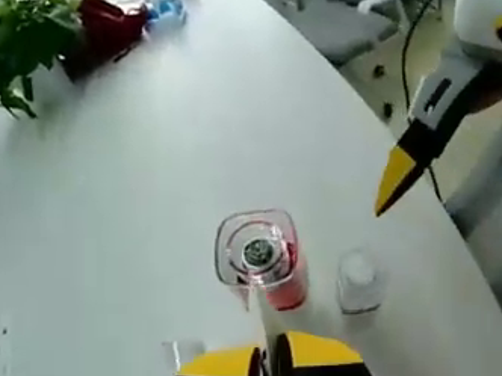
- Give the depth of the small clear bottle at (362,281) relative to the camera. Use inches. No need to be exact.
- From where the picture was taken, the small clear bottle at (362,281) is about 6 inches away.
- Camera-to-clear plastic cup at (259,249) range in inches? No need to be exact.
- The depth of the clear plastic cup at (259,249) is 6 inches.
